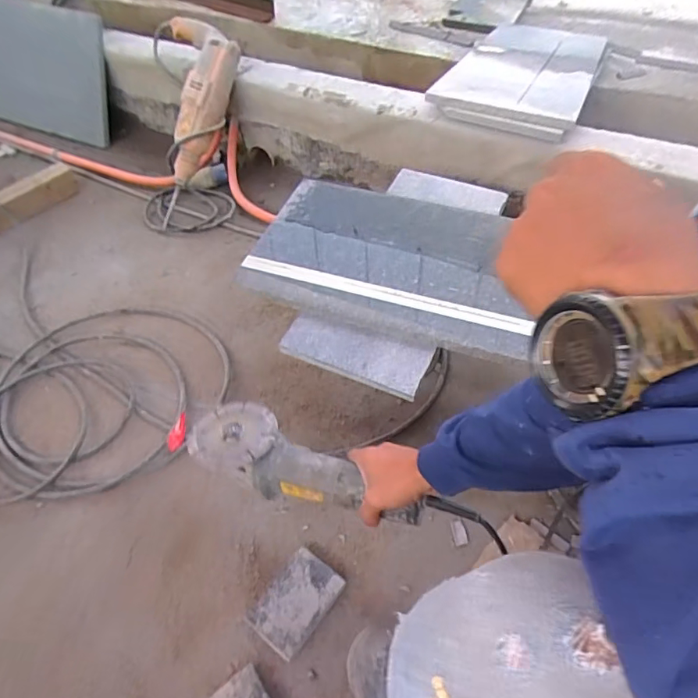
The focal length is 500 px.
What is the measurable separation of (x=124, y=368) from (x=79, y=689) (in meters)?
0.479

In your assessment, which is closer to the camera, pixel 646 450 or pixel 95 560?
pixel 646 450

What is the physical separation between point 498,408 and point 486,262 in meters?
0.340

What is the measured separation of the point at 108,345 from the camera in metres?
0.919

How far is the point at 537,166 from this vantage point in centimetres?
100.3

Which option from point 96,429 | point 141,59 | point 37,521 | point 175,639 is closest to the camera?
point 175,639

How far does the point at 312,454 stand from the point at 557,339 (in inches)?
17.11

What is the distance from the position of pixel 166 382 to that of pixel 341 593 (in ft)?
1.492

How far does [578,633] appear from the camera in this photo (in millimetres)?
182

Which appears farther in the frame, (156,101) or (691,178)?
(156,101)

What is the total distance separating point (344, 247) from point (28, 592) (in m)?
0.650

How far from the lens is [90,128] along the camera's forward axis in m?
1.361

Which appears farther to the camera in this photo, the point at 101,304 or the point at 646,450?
the point at 101,304

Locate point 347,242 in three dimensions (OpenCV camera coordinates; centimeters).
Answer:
(-0.2, -16.3, 77.2)

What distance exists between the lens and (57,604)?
669 mm

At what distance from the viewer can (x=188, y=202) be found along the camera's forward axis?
1.179 m

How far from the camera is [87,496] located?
0.751 metres

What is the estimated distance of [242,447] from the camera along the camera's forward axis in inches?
23.63

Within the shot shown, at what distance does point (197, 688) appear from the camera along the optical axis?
61.2 centimetres

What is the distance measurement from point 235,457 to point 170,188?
0.819 meters

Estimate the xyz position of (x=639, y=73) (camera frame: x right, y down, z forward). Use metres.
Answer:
(0.701, -0.667, 1.218)

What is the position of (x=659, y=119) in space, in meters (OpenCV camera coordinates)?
(0.689, -0.508, 1.119)

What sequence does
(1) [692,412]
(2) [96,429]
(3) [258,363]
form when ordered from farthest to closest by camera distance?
(3) [258,363]
(2) [96,429]
(1) [692,412]
